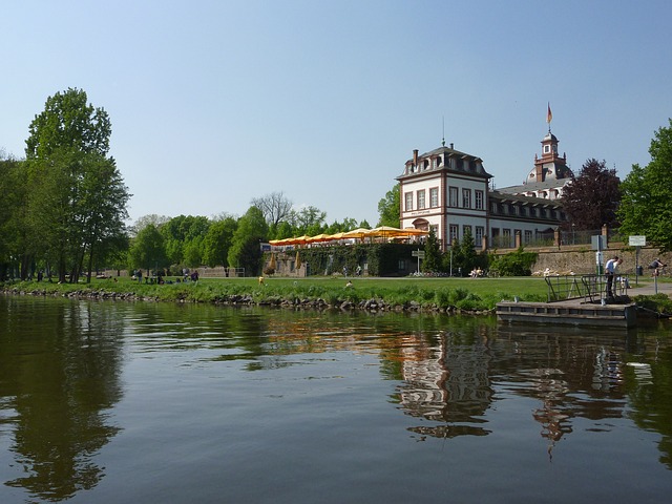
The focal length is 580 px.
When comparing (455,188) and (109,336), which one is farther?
(455,188)

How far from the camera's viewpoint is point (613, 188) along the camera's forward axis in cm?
6538

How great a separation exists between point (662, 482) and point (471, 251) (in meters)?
53.2

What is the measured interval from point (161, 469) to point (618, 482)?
16.3 feet

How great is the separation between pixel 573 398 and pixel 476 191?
217ft

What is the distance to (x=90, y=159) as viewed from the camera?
58656 mm

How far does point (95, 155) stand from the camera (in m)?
59.2

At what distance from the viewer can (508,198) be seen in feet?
262

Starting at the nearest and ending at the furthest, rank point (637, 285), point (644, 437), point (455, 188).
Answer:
point (644, 437) < point (637, 285) < point (455, 188)

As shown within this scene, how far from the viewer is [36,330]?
72.5 ft

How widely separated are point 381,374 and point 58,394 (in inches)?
246

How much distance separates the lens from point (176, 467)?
6.54m

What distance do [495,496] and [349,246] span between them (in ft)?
192

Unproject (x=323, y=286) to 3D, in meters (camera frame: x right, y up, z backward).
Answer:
(-0.90, -2.53, -43.00)

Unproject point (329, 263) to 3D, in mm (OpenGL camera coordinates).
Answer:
(-782, -1263, -66312)

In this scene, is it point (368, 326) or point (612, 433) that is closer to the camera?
point (612, 433)

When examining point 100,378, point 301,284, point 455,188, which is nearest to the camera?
point 100,378

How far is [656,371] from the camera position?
12.5m

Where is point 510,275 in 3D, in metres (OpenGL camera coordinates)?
(16.25, -2.20, -53.81)

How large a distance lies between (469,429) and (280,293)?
3227 cm

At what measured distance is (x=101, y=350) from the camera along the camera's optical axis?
16.3 m

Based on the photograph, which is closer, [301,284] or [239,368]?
[239,368]

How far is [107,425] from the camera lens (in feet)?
27.2
